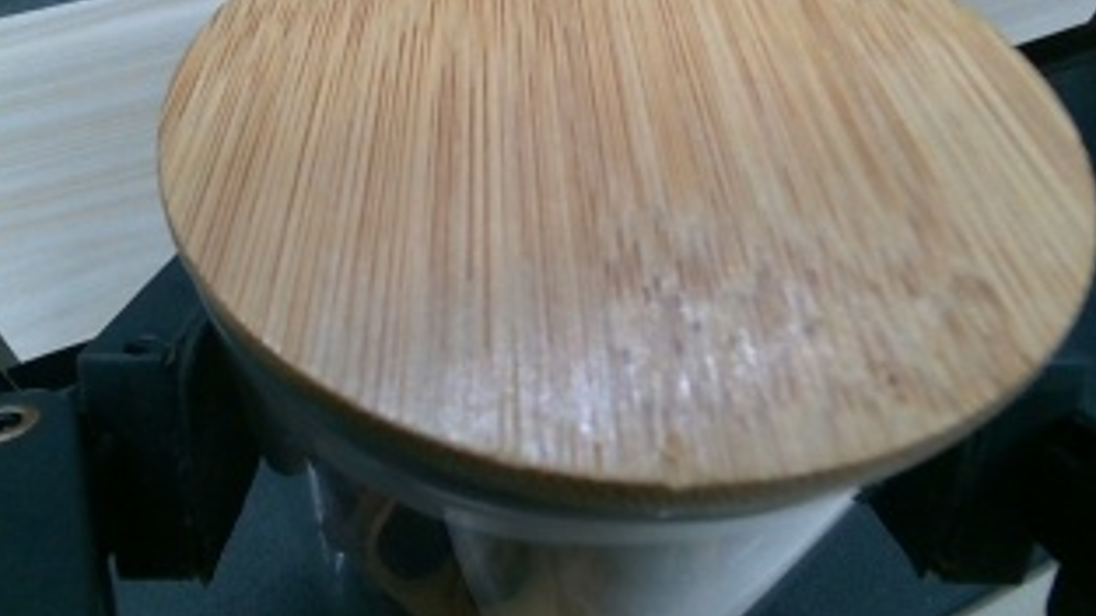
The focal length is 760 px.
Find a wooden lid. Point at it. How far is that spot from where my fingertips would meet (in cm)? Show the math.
Where the fingertips would meet: pixel (533, 278), depth ≈ 11.4 cm
Wooden lid: pixel (632, 201), depth ≈ 4.4 cm
Ahead = object depth - fingertip depth = 4.4 - 11.4 = -7.0 cm
Right of the fingertips ≈ 0.0 cm
Down from the fingertips ≈ -0.9 cm
Distance = √(ahead² + right² + down²) = √((-7.0)² + 0.0² + (-0.9)²) = 7.1 cm
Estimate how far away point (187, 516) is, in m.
0.07
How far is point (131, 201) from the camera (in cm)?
19.9
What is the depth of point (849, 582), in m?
0.10
